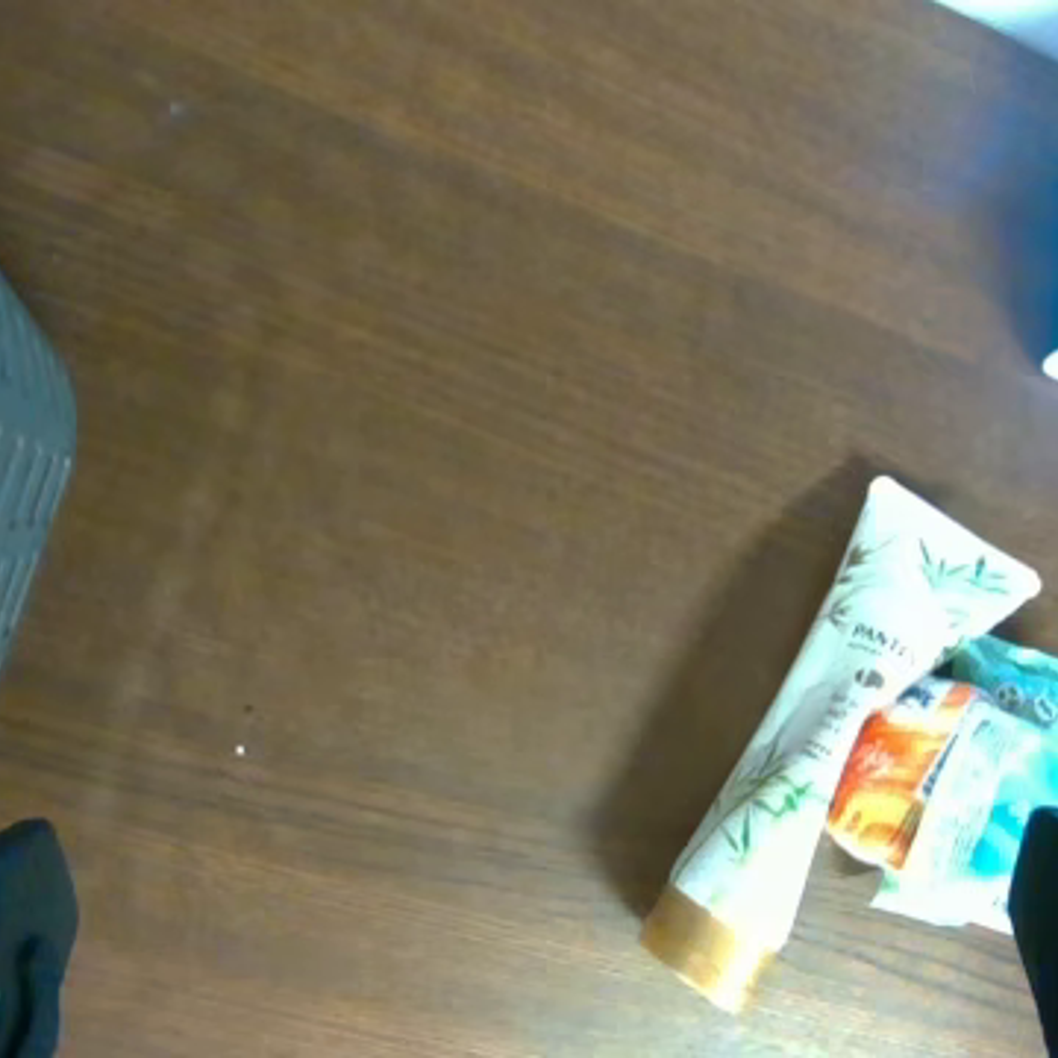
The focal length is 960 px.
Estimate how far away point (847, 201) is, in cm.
41.4
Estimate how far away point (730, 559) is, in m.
0.402
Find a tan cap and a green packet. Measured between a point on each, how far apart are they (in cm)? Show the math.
Tan cap: at (718, 959), depth: about 35.1 cm
Green packet: at (1021, 765), depth: about 36.7 cm
Offset across the image: about 13.8 cm
Depth offset = 36.7 - 35.1 = 1.6 cm
Distance = sqrt(offset across the image^2 + depth offset^2) = sqrt(13.8^2 + 1.6^2) = 13.9 cm
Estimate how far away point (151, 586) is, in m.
0.355
